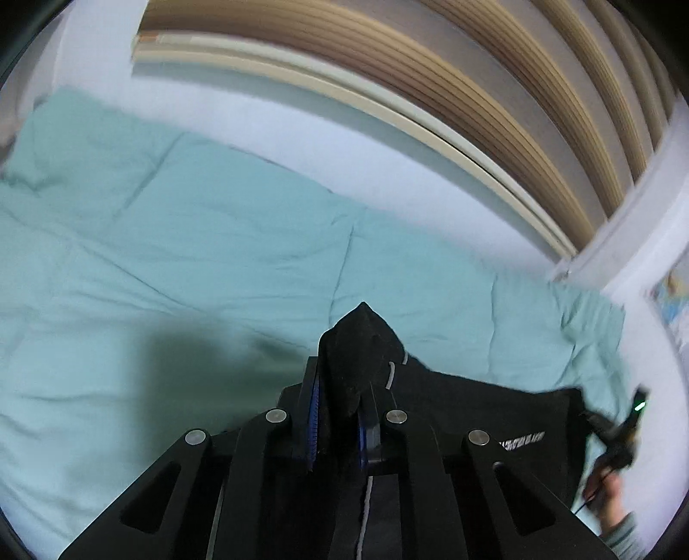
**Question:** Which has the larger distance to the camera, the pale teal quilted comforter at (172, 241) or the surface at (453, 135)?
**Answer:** The surface at (453, 135).

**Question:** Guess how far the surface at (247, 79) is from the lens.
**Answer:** 15.0 in.

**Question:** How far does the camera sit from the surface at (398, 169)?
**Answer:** 22.0 in.

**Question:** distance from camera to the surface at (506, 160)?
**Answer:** 19.0 in.

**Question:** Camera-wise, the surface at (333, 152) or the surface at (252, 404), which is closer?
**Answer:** The surface at (252, 404).

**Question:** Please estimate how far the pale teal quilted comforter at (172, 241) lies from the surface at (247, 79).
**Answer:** 14.5 in.

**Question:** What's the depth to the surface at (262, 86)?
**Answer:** 15.7 in.

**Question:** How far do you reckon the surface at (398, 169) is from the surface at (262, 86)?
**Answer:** 14.2 in.

